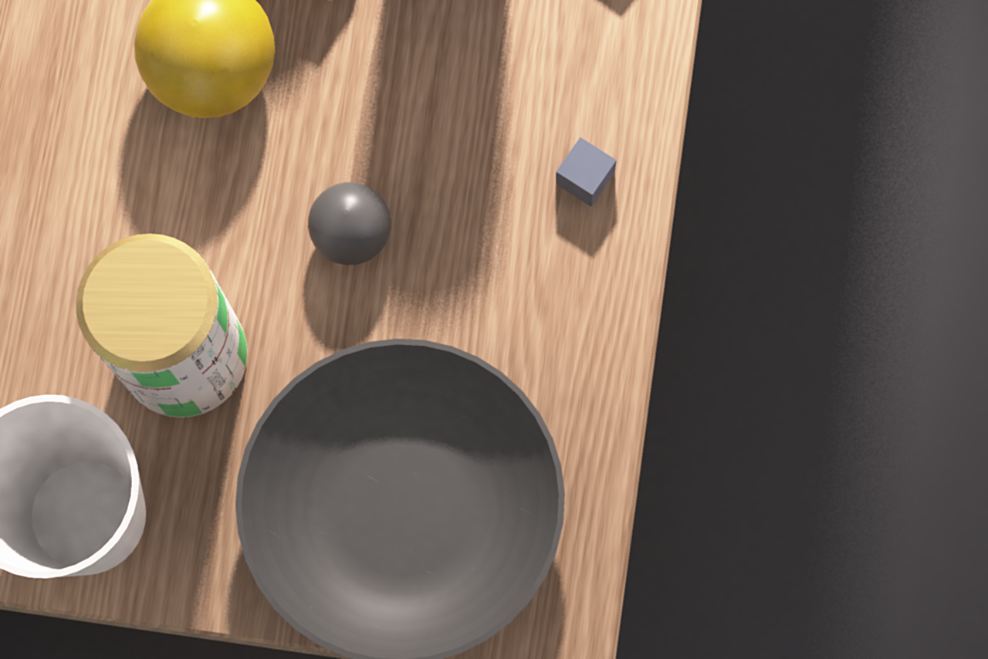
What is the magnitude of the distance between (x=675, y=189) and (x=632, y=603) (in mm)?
901

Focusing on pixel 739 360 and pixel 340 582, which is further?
pixel 739 360

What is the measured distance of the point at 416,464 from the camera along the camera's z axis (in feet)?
3.76

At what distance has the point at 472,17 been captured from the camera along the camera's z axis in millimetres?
1203

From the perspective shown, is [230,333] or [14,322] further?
[14,322]

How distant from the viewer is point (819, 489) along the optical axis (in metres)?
2.04

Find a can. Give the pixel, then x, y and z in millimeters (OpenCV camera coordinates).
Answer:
(162,325), at (-153, -2, 1042)

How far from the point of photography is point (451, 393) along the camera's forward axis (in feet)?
3.75

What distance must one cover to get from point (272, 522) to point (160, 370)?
0.400ft

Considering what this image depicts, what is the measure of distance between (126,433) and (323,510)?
0.11 meters

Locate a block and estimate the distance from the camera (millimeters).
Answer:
(585, 171), 1159 millimeters

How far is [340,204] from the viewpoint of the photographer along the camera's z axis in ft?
3.73

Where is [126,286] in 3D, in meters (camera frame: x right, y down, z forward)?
(-0.170, -0.020, 1.046)

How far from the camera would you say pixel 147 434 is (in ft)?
3.79

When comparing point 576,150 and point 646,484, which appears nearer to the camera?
point 576,150

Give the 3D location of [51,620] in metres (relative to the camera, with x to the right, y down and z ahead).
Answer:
(-0.398, 0.262, 2.028)

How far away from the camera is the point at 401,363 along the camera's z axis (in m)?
1.14

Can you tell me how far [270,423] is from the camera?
112.3 centimetres

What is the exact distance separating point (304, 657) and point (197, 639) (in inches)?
3.86
